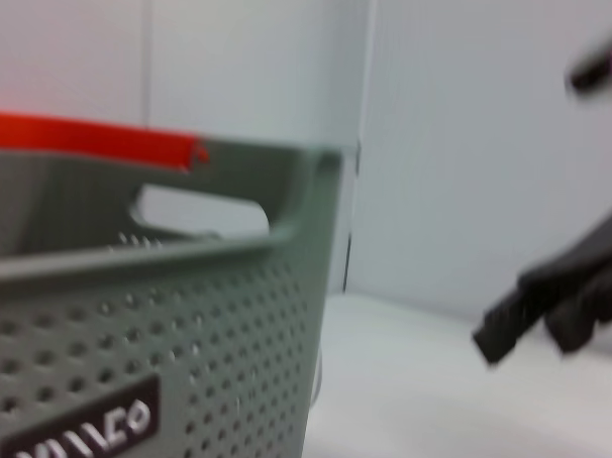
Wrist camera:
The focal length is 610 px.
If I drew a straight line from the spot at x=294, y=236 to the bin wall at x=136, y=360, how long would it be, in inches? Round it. 4in
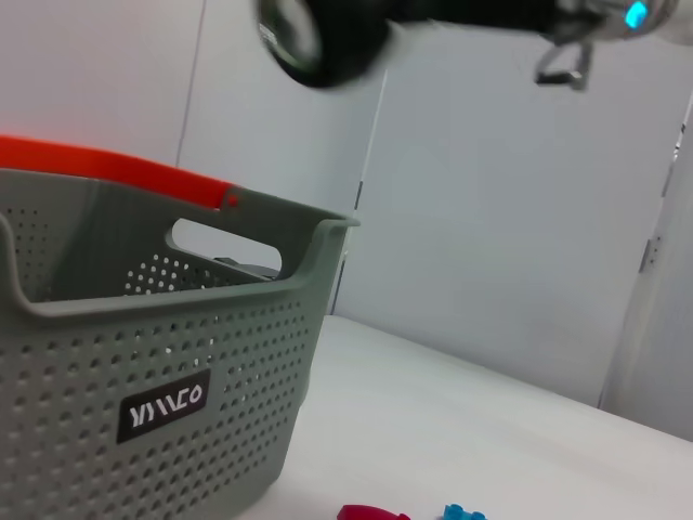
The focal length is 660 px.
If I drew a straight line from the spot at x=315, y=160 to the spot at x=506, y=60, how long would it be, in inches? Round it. 12in
